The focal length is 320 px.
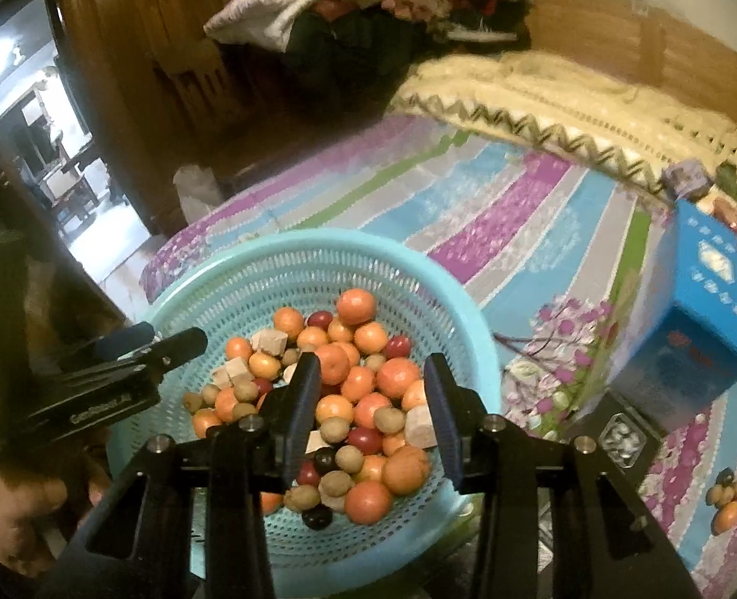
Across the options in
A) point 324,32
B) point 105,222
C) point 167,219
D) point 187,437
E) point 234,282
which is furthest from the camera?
point 105,222

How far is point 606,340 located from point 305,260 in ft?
1.165

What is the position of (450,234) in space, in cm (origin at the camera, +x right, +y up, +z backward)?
(12.5, 9.8, -45.9)

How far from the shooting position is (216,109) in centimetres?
107.6

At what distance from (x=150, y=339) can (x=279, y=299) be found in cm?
17.9

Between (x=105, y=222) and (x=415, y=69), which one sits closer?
(x=415, y=69)

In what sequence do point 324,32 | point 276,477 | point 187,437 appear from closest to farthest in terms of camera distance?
1. point 276,477
2. point 187,437
3. point 324,32

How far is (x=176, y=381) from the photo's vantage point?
0.299 meters

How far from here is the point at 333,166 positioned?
672 mm

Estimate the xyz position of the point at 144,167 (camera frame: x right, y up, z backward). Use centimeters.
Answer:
(-99.7, 57.6, -105.0)

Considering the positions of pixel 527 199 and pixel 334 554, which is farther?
pixel 527 199

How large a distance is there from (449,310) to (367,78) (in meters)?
1.158

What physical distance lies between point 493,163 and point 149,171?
1.365 metres

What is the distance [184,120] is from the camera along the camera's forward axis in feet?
3.361

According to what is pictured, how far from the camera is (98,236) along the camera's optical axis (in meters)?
2.037

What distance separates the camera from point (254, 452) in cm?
6.4

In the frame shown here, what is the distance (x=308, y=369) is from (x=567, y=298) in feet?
1.211

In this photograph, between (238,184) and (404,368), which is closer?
(404,368)

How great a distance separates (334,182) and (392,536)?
0.602m

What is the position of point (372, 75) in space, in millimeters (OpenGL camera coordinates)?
(19, 884, -1020)

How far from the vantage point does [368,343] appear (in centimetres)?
33.6

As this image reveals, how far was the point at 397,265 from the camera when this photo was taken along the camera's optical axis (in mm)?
311

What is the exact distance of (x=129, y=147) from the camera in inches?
37.65
